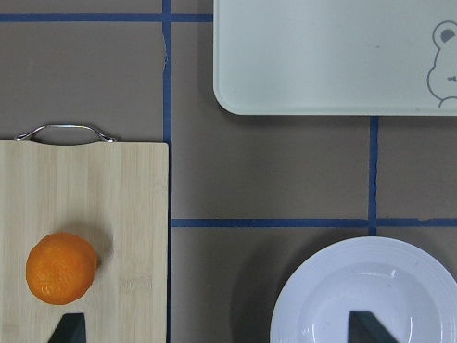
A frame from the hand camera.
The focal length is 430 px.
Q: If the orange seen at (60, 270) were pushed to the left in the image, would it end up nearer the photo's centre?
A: no
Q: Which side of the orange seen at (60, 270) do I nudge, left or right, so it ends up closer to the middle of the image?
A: left
